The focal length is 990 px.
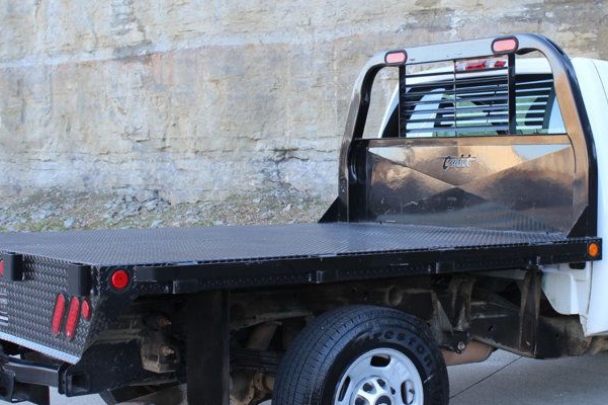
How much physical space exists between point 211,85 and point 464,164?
11.7 m

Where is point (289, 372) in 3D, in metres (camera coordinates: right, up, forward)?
(-0.06, -0.73, 4.28)

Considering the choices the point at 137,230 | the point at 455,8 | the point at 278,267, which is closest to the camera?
the point at 278,267

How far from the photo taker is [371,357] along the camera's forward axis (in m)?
4.46

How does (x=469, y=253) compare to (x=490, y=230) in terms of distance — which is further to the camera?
(x=490, y=230)

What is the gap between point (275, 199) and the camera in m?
16.1

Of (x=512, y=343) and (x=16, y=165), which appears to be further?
(x=16, y=165)

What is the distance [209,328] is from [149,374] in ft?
1.59

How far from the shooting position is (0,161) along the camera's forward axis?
19949 millimetres

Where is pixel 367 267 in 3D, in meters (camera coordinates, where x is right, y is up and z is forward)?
(0.28, -0.29, 4.38)

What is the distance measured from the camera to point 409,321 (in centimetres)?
456

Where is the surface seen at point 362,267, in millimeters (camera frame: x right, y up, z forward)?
(260, -288, 4364)

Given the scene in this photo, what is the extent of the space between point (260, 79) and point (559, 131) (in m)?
11.4

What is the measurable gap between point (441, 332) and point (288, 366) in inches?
50.5

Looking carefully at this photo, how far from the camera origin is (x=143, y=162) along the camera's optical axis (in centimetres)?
1800

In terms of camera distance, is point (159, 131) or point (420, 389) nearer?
point (420, 389)

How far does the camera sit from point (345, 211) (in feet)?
22.0

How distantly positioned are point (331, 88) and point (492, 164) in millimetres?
10416

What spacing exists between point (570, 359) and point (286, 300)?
3552 millimetres

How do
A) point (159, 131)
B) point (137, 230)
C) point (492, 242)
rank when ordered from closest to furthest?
point (492, 242)
point (137, 230)
point (159, 131)

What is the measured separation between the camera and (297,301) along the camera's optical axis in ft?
15.5

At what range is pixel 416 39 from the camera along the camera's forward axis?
15.2m

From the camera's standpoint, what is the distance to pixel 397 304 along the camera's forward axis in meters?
5.09
